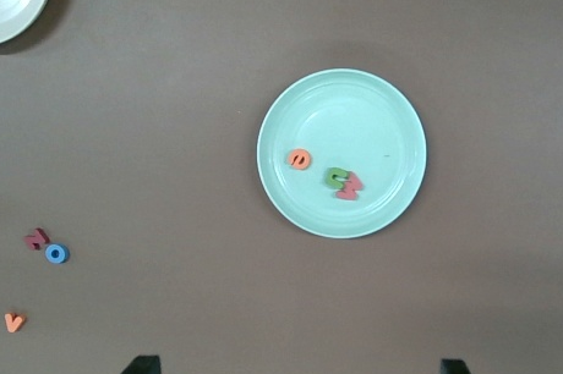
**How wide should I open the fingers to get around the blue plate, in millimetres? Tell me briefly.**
Close to 197 mm.

